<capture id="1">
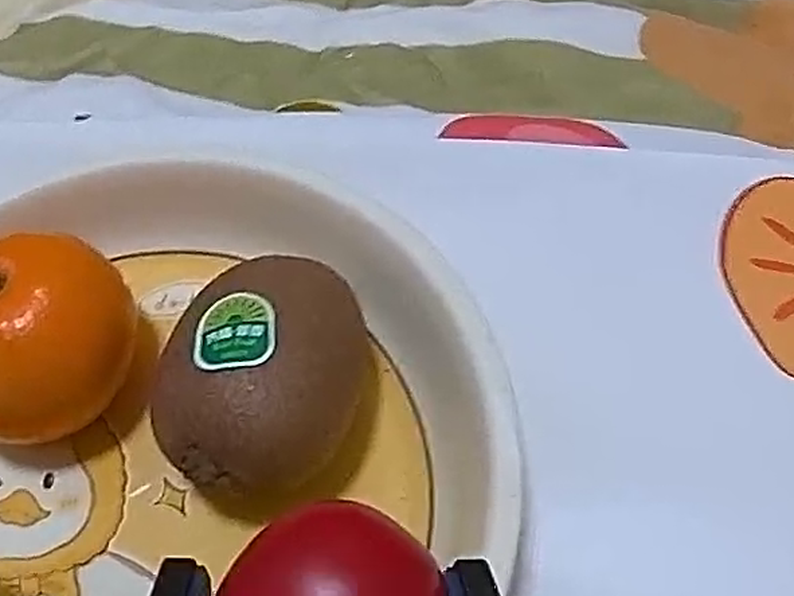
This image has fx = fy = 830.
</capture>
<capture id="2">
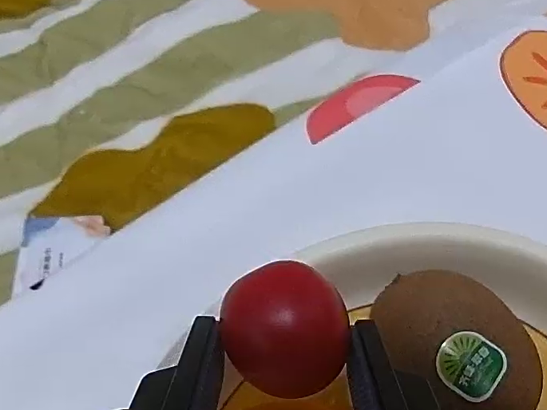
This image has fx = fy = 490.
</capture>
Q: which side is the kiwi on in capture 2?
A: right
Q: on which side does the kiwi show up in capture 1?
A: left
